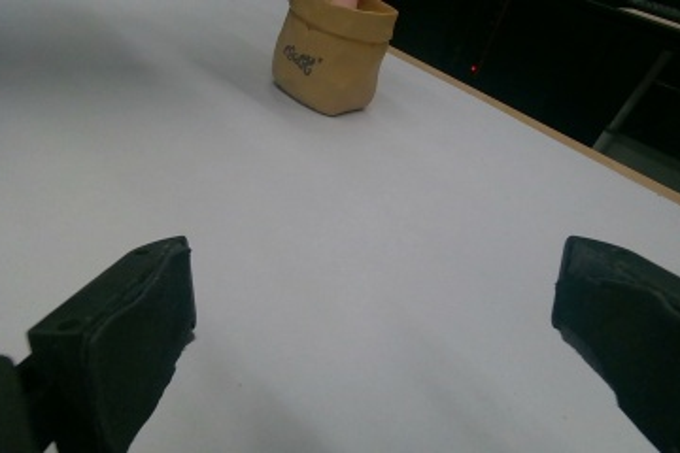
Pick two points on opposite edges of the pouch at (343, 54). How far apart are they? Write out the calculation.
Real size: about 8.0 cm
Opposite edges: (278, 35), (379, 65)
Apparent size = sqrt((379 - 278)^2 + (65 - 35)^2) = 105 px
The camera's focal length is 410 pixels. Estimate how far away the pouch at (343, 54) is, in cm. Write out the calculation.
Depth = focal length * real size / apparent size = 410 * 8.0 / 105 = 31.2 cm
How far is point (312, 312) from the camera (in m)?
0.17
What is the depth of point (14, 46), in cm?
28.2
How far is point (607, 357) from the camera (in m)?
0.08
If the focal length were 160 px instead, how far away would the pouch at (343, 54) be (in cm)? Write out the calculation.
Depth = focal length * real size / apparent size = 160 * 8.0 / 105 = 12.2 cm
